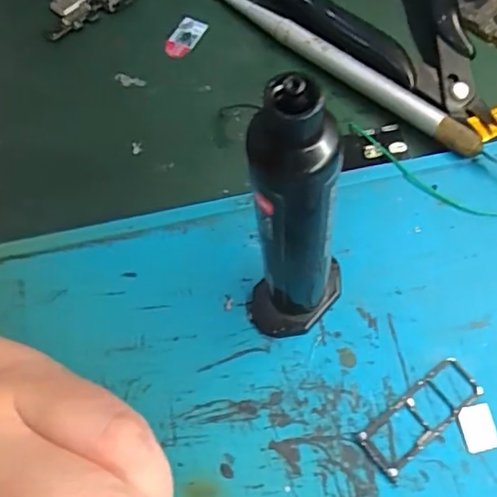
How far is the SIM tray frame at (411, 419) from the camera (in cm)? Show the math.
Edges: (371, 463), (467, 371)
Real size ≈ 3.8 cm
Size in the image = √((467 - 371)² + (463 - 371)²) = 133 px
Focal length ≈ 550 px
Depth = focal length × real size / size in the image = 550 × 3.8 / 133 = 15.7 cm
